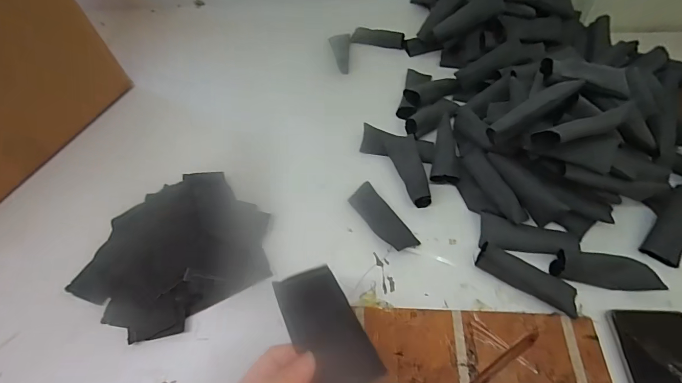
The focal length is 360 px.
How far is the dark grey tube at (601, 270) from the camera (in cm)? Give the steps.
Edges: (548, 269), (667, 286)
True span ≈ 12.6 cm
Span in pixels = √((667 - 548)² + (286 - 269)²) = 120 px
Depth = focal length × true span / span in pixels = 360 × 12.6 / 120 = 37.8 cm
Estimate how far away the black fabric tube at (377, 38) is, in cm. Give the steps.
Edges: (351, 34), (404, 41)
True span ≈ 9.9 cm
Span in pixels = √((404 - 351)² + (41 - 34)²) = 53 px
Depth = focal length × true span / span in pixels = 360 × 9.9 / 53 = 67.2 cm
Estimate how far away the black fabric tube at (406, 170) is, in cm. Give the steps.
Edges: (398, 137), (420, 207)
True span ≈ 9.9 cm
Span in pixels = √((420 - 398)² + (207 - 137)²) = 73 px
Depth = focal length × true span / span in pixels = 360 × 9.9 / 73 = 48.8 cm
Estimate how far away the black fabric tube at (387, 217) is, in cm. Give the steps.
Edges: (360, 185), (413, 246)
True span ≈ 10.1 cm
Span in pixels = √((413 - 360)² + (246 - 185)²) = 81 px
Depth = focal length × true span / span in pixels = 360 × 10.1 / 81 = 44.9 cm
